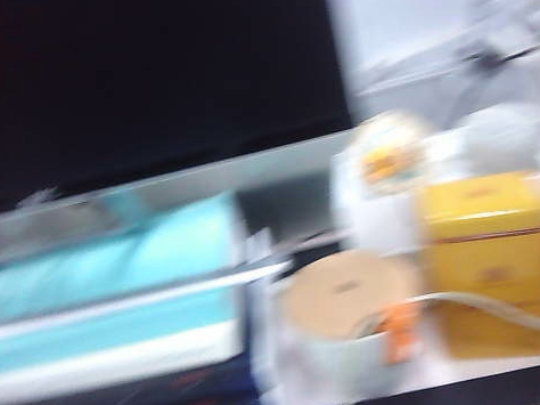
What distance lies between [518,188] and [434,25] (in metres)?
0.326

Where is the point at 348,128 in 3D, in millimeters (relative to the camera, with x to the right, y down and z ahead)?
(61, -58, 408)

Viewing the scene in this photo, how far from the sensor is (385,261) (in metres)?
0.408

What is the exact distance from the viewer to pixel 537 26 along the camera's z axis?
1.855 feet

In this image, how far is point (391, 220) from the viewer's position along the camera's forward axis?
0.423m

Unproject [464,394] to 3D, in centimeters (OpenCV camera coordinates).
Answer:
(14.2, 14.0, 37.1)

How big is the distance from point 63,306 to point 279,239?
0.273 metres

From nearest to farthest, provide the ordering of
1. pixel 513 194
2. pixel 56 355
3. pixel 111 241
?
pixel 513 194
pixel 56 355
pixel 111 241

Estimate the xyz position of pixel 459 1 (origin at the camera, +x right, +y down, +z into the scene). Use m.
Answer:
(0.219, -0.231, 0.605)

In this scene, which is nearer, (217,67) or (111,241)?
(217,67)

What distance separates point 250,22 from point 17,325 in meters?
0.294

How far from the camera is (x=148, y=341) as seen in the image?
407 millimetres

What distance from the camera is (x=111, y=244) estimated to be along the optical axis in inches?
20.18

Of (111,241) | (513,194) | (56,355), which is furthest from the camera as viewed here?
(111,241)

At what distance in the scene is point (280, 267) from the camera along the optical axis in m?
0.408

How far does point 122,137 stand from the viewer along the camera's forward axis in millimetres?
401

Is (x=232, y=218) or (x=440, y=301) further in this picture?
(x=232, y=218)

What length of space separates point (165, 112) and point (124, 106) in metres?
0.030

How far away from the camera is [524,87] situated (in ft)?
1.883

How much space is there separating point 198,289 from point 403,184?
0.183 m

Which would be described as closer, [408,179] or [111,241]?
[408,179]

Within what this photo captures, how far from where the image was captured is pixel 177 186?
60.7cm

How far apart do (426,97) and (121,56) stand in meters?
0.352
